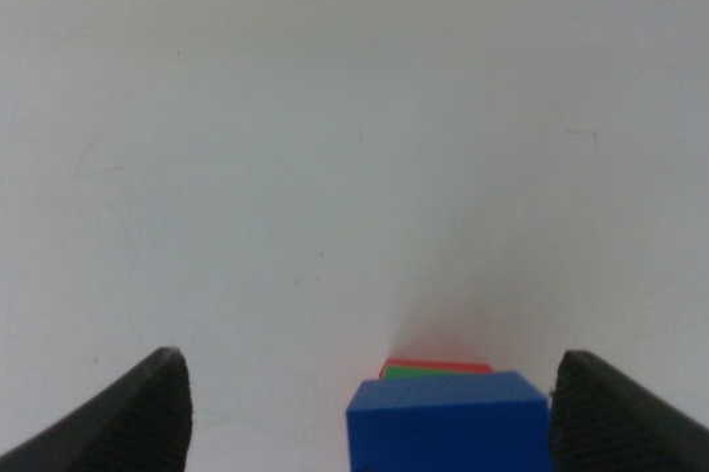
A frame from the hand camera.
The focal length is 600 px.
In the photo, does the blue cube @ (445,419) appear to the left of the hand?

No

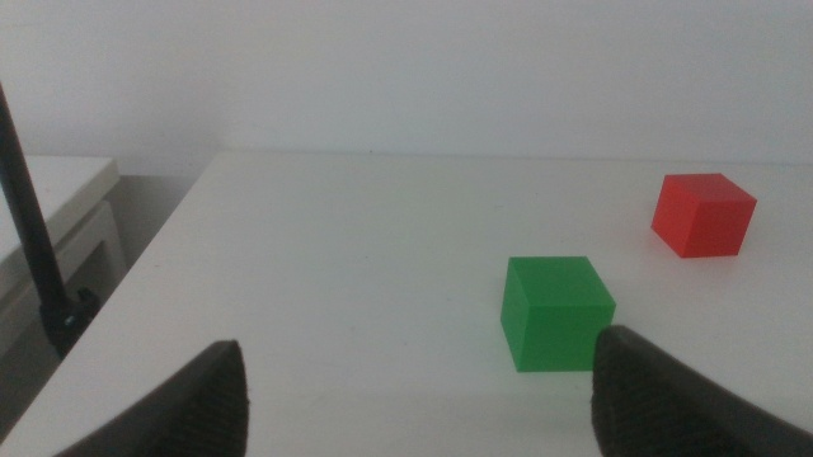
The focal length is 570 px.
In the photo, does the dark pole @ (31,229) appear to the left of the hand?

Yes

